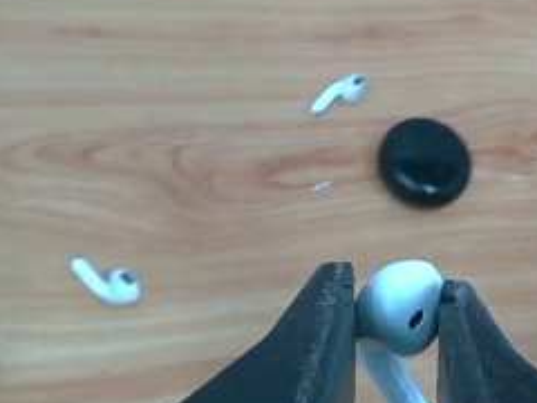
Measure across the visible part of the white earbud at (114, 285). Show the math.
Physical size ≈ 3.0 cm
Edge pixels: (74, 275), (139, 292)
Size in the image = sqrt((139 - 74)^2 + (292 - 275)^2) = 67 px
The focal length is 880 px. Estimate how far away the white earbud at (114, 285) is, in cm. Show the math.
Depth = focal length * physical size / size in the image = 880 * 3.0 / 67 = 39.4 cm
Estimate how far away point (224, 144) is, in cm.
42.9
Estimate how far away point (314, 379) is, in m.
0.097
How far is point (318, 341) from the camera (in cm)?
10.9
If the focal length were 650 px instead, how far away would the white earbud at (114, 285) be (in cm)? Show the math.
Depth = focal length * physical size / size in the image = 650 * 3.0 / 67 = 29.1 cm
